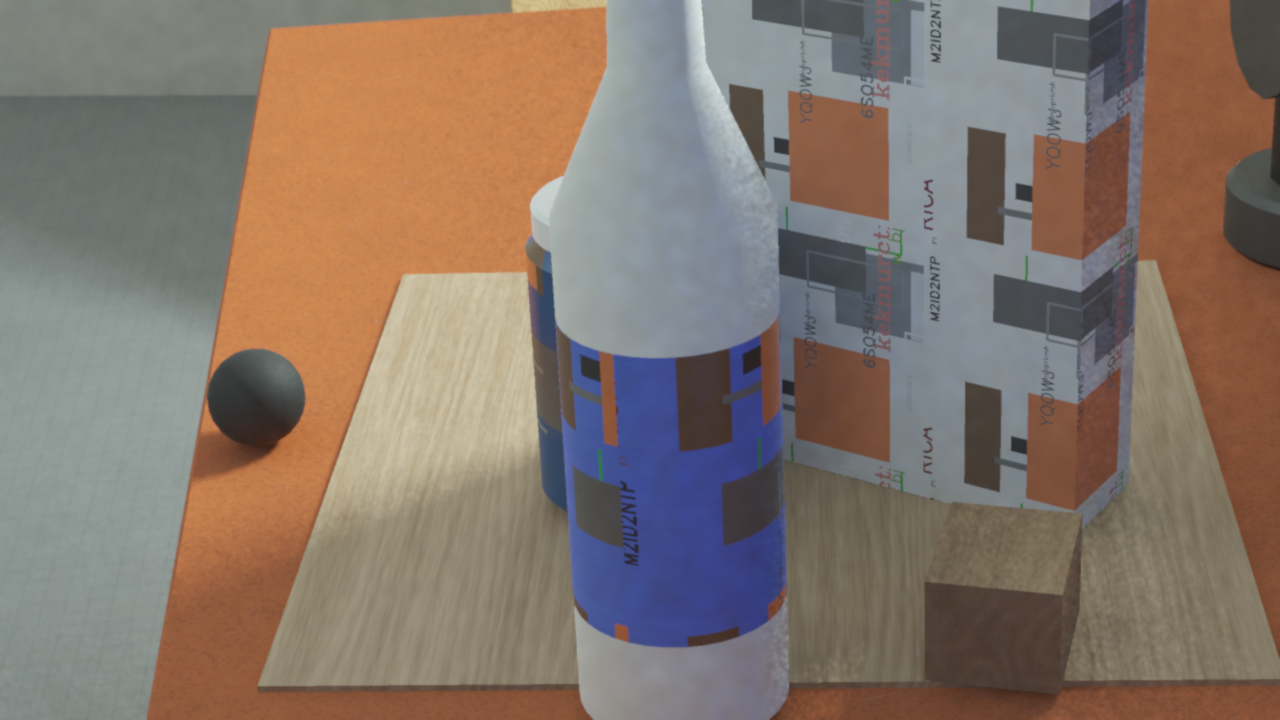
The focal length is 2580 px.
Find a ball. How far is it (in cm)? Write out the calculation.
Position in the image: (256, 397)
Edge pixels: (207, 397), (305, 397)
Span in pixels = 305 - 207 = 98 px
Physical span ≈ 4.2 cm
Depth = focal length × physical span / span in pixels = 2580 × 4.2 / 98 = 110.6 cm
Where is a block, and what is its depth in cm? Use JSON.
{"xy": [1003, 597], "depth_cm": 90.8}
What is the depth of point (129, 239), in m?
3.239
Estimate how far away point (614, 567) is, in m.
0.878
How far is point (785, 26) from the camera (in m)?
1.006
